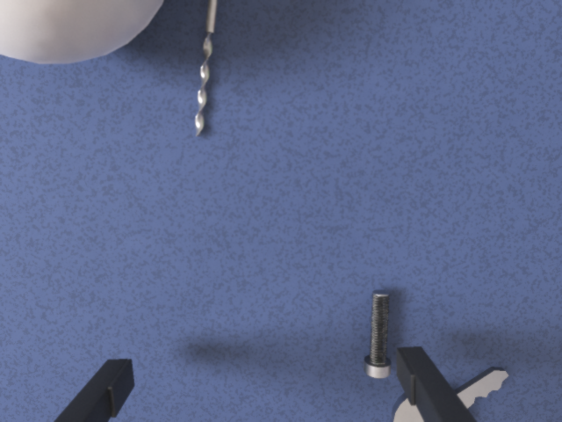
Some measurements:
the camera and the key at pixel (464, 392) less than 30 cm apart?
Yes

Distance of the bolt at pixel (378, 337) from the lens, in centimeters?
15 cm

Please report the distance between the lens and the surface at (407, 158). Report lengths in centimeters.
14 cm

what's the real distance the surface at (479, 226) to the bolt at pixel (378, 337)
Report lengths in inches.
2 in

